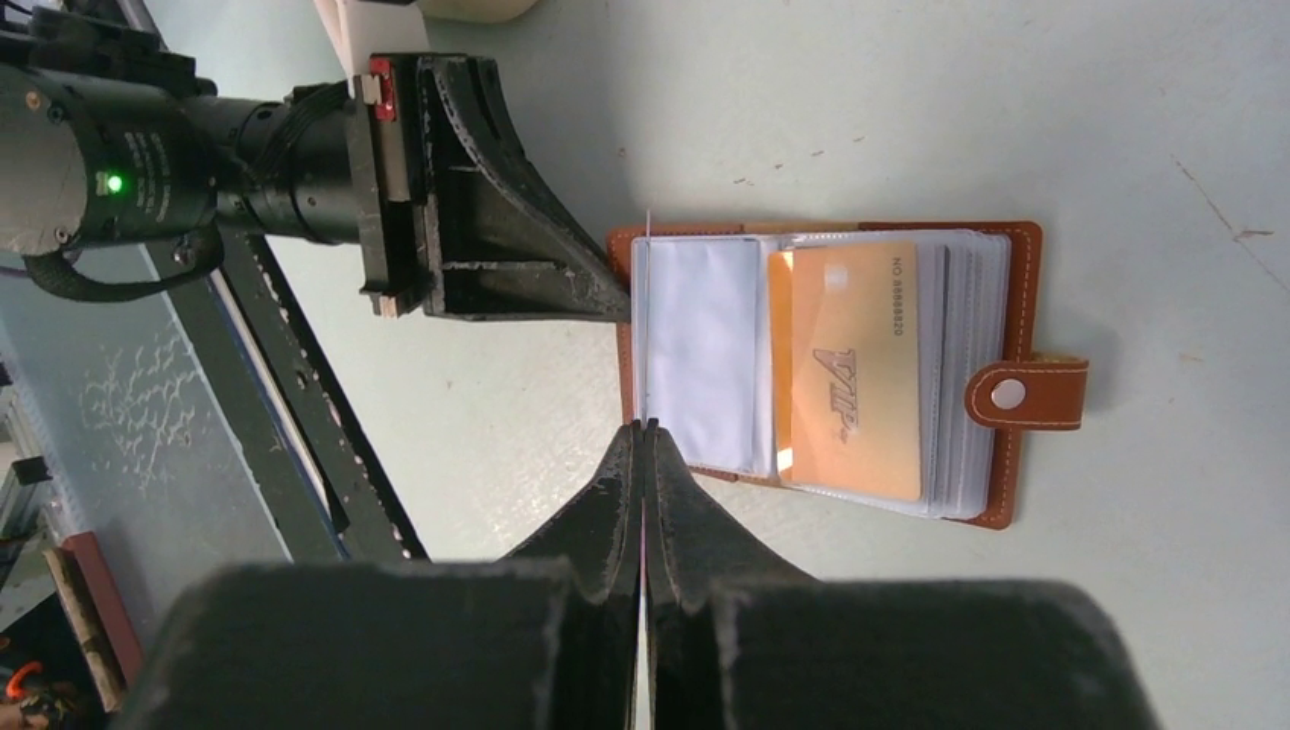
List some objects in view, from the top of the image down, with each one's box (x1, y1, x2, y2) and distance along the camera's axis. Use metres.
brown leather card holder: [607, 222, 1089, 529]; 0.192 m
gold VIP card: [768, 242, 922, 500]; 0.222 m
beige object: [44, 549, 126, 713]; 0.610 m

